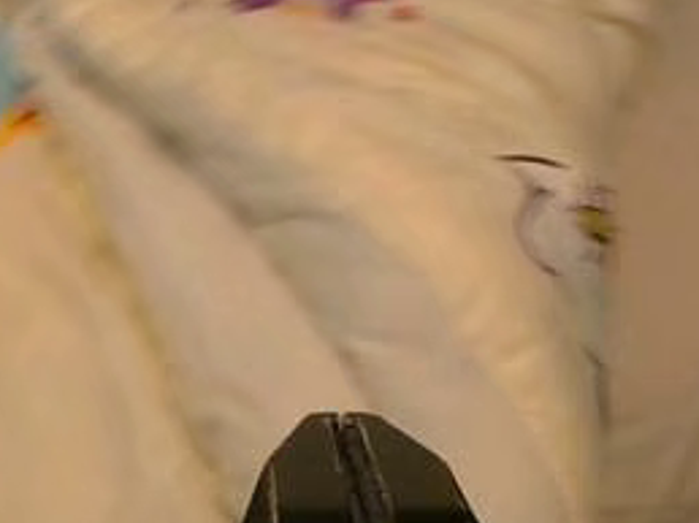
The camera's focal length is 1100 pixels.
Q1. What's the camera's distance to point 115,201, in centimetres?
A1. Looks like 44.4 cm.

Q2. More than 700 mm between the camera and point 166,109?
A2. no

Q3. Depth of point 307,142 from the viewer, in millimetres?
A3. The camera is 417 mm from point 307,142.

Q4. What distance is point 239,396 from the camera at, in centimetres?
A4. That's 38.9 cm.

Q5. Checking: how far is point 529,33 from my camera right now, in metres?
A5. Depth: 0.490 m.

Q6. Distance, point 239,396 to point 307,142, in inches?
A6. Roughly 3.9 in.

